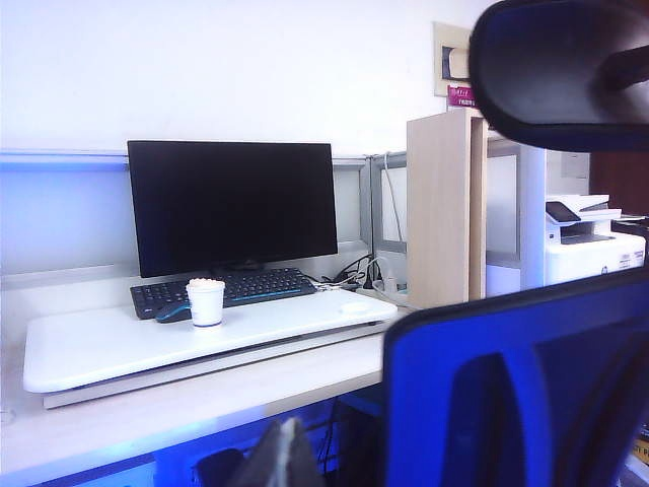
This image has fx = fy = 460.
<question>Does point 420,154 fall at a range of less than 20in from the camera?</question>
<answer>No.</answer>
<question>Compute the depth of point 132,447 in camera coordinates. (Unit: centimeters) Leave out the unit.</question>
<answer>64.7</answer>
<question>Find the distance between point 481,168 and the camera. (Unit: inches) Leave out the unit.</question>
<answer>42.8</answer>
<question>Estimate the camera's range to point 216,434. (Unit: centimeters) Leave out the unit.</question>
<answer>75.4</answer>
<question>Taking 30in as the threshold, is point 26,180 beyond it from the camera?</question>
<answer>Yes.</answer>
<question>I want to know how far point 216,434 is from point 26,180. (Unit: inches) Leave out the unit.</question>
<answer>29.7</answer>
